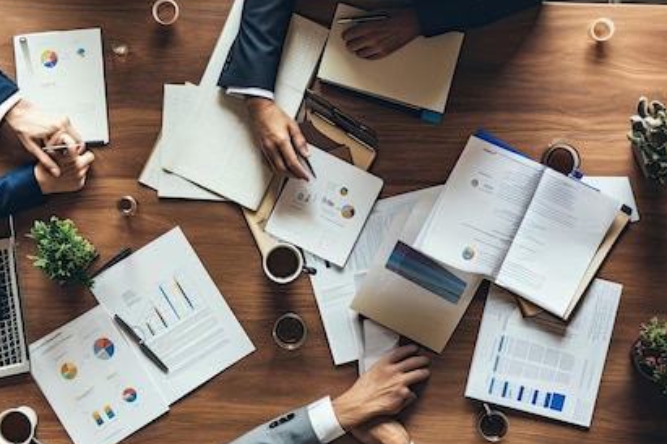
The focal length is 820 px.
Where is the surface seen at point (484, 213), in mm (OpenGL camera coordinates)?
(314, 19, -1724)

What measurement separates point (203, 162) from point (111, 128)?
21 cm

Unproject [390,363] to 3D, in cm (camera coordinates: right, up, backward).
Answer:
(12, -29, -168)

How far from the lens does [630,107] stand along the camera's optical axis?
69.0 inches

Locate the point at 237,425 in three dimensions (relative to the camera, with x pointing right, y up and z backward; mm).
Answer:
(-200, -424, -1694)

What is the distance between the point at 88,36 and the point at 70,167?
293 millimetres

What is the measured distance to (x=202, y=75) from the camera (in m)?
1.75

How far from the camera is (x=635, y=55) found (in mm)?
1752

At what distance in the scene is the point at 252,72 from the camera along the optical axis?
5.55ft

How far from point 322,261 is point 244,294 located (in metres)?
0.18

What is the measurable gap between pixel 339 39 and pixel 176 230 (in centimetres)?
54

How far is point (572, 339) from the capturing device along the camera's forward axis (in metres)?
1.72

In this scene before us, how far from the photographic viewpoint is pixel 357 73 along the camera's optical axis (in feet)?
5.68

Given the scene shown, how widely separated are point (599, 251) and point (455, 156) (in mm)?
356

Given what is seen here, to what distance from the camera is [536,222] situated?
1.71m

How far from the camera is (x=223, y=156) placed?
1739 millimetres

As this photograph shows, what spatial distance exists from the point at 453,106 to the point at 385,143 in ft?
0.54

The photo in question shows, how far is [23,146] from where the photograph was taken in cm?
171
